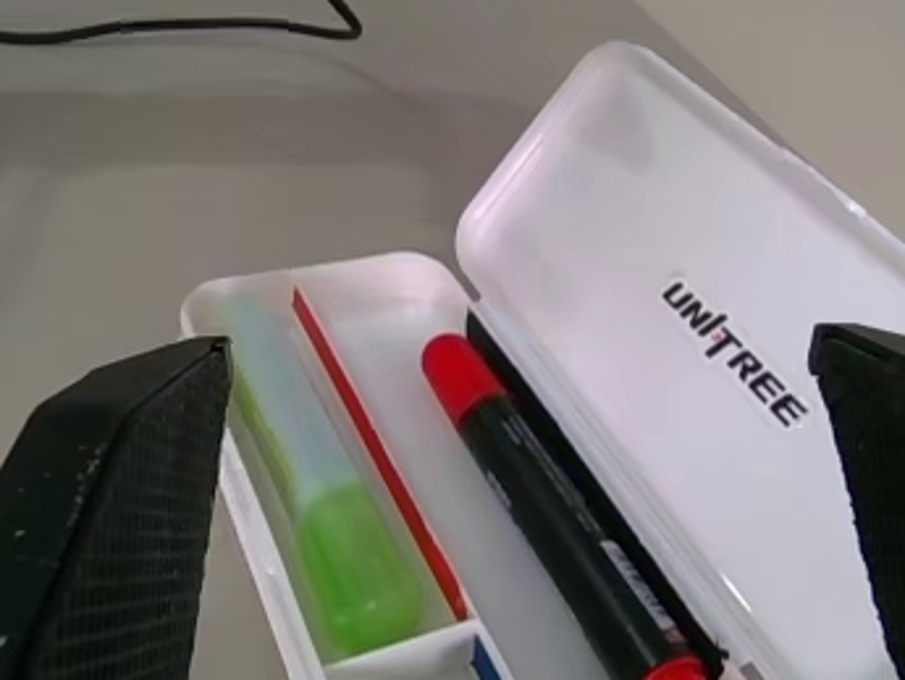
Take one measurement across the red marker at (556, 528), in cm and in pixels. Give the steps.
Real size ≈ 1.7 cm
Endpoints: (532, 544), (587, 508)
Size in the image = √((587 − 532)² + (544 − 508)²) = 66 px
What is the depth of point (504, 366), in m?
0.320
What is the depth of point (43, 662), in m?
0.060
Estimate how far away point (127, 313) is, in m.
0.344
